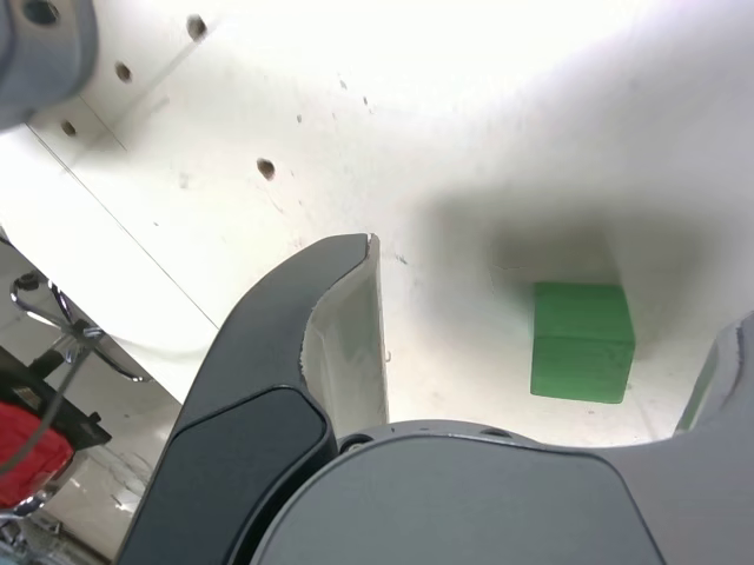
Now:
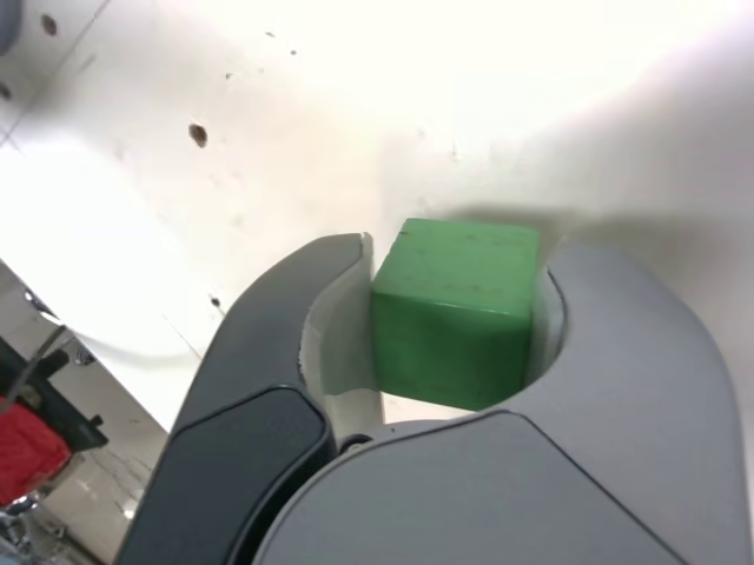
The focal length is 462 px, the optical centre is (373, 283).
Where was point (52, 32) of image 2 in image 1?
[125, 78]
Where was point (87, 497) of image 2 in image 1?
[79, 492]
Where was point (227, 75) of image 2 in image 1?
[299, 118]
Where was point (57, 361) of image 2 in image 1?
[51, 362]
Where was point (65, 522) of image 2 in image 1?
[59, 517]
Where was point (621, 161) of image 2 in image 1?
[654, 195]
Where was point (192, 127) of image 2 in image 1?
[260, 161]
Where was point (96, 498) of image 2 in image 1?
[91, 493]
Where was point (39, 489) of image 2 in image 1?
[45, 488]
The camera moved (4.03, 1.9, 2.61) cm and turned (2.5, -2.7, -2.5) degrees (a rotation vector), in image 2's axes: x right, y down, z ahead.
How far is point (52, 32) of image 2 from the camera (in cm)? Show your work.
Same point in image 1: (125, 78)
Lens distortion: small
Corrected for the turn = (125, 78) rotated by (-2.5, 2.7, 2.5) degrees = (165, 96)
Parallax in x = 165 - 52 = 113 px
Pixels from centre = 165 - 373 = -208 px
Depth = (focal length * move right - pixels from centre * move ahead) / parallax = (462 * 4.03 - (-208) * 2.61) / 113 = (1861.86 - (-542.88)) / 113 = 2404.74 / 113 = 21.3 cm
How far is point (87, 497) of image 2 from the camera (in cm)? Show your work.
Same point in image 1: (79, 492)
Lens distortion: small
Corrected for the turn = (79, 492) rotated by (-2.5, 2.7, 2.5) degrees = (94, 498)
Parallax in x = 94 - 87 = 7 px, too small to triangulate
Depth by eye ≈ 285.7 cm
